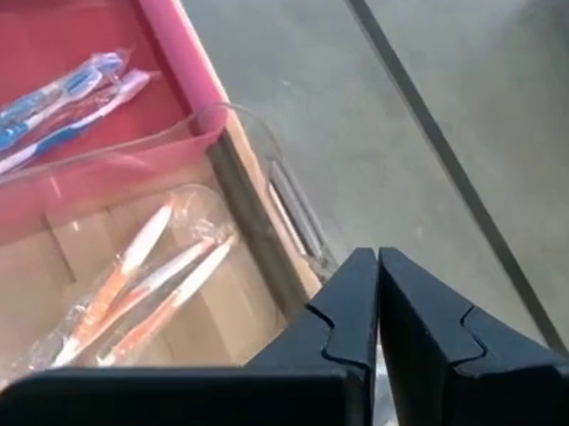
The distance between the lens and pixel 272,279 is 38.8 centimeters.
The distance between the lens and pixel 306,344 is 6.4 centimeters.
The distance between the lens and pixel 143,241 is 35.8 centimeters.
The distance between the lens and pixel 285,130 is 146.4 centimeters.
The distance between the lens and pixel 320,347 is 6.3 centimeters.
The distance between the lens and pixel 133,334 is 33.9 centimeters.
